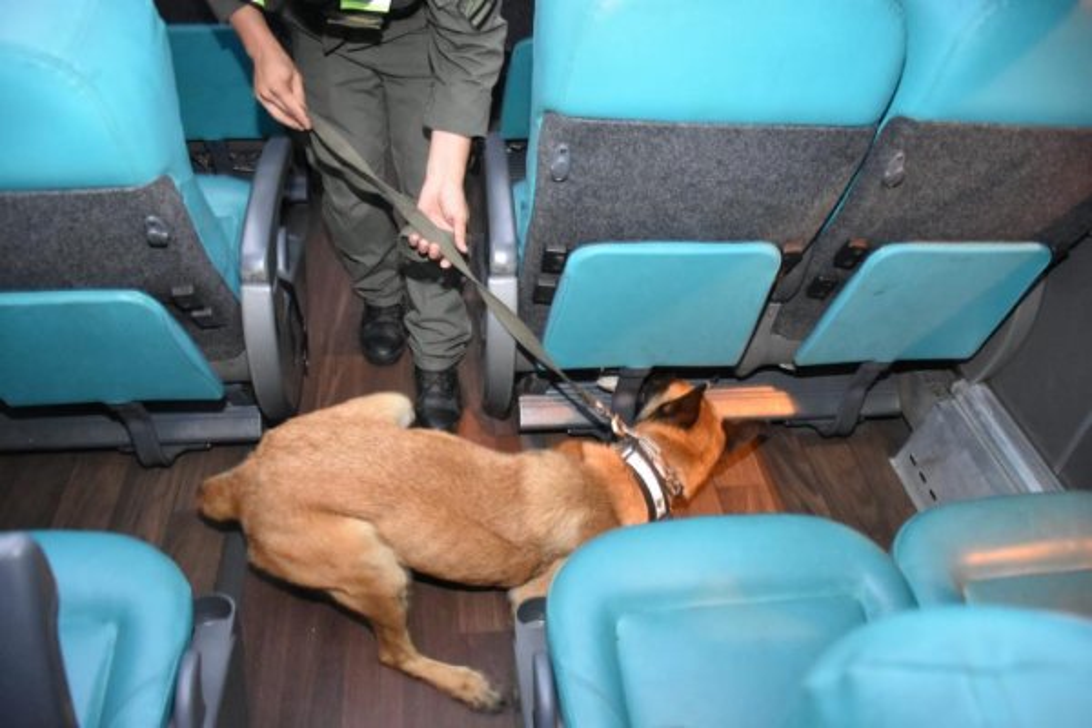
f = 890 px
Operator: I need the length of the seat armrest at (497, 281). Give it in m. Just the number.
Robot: 0.47
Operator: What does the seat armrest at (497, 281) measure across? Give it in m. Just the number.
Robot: 0.05
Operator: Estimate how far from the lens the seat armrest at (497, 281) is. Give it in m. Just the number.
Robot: 1.42
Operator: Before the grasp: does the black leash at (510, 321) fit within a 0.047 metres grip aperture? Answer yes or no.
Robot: yes
